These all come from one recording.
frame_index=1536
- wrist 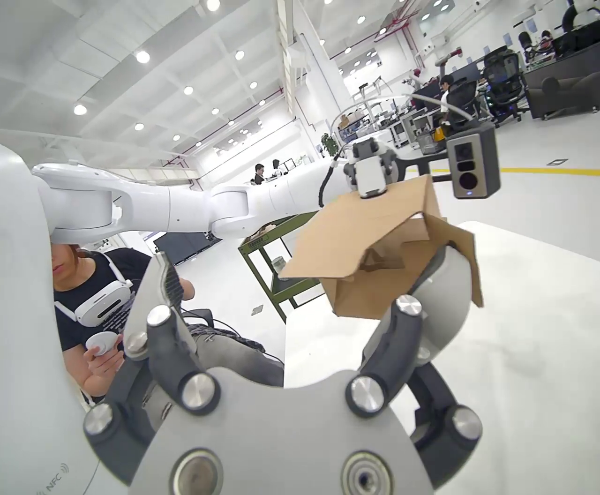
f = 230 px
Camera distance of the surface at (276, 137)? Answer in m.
6.07
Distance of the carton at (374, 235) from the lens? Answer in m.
0.12
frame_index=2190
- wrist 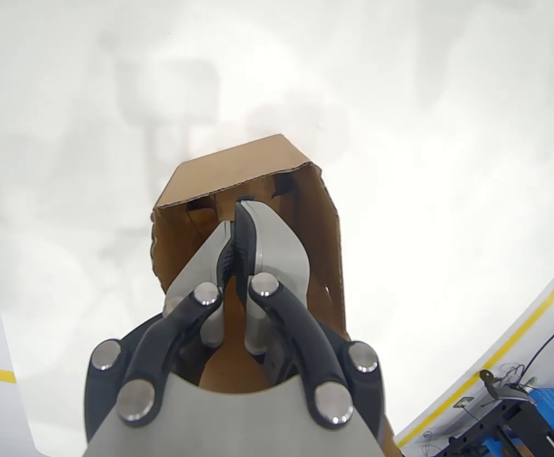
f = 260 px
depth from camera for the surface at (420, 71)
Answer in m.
0.19
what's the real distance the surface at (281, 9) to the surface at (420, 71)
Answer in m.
0.11
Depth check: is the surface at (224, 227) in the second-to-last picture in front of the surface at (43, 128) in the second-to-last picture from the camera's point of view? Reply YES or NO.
YES
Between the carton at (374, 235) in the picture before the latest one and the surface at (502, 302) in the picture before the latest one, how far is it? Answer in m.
0.40
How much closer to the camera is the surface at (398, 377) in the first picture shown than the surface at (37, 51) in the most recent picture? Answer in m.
0.08
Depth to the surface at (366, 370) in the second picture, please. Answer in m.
0.07
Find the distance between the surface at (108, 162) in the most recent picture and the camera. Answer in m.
0.19
